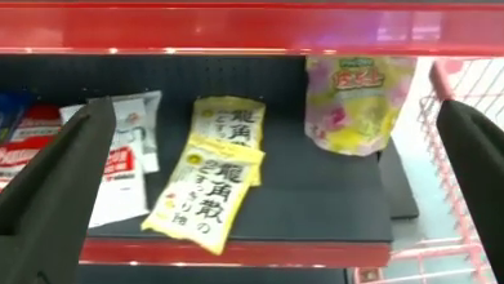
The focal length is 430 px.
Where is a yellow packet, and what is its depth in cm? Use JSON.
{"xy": [217, 173], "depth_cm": 69.3}
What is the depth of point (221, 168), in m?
0.699
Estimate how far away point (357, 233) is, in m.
0.650
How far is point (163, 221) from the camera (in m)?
0.638
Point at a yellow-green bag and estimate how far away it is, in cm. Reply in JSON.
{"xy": [358, 100], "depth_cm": 68.8}
